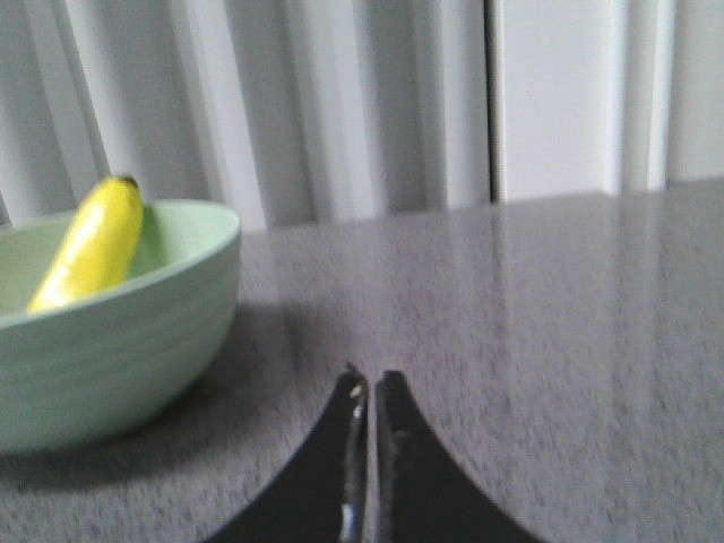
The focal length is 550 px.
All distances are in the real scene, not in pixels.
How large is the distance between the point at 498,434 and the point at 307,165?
473 millimetres

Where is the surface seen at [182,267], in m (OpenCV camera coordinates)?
(-0.081, 0.003, 0.244)

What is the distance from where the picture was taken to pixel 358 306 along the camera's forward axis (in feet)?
1.37

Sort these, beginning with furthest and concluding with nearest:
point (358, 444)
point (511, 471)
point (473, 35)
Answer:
1. point (473, 35)
2. point (511, 471)
3. point (358, 444)

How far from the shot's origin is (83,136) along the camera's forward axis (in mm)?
646

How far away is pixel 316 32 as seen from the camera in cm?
60.3

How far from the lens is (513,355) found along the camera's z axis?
12.73 inches

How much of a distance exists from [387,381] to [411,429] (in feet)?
0.06

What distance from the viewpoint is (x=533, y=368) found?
1.010 feet

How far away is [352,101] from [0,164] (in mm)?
416

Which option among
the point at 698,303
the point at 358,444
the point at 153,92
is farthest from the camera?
the point at 153,92

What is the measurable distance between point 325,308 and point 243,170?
11.50 inches

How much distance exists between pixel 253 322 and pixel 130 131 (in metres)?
0.35

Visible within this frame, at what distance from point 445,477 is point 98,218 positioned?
1.097ft

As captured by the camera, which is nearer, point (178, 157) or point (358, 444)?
point (358, 444)

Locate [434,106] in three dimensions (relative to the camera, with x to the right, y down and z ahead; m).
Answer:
(0.077, -0.172, 0.624)

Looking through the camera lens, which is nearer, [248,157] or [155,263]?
[155,263]

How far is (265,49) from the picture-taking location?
61.3cm

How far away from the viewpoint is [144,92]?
626 millimetres

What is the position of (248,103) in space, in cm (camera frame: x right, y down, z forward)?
(-13.1, -17.4, 61.7)

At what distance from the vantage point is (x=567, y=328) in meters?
0.35

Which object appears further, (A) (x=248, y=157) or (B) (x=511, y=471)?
(A) (x=248, y=157)

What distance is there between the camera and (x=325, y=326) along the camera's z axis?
0.39 metres
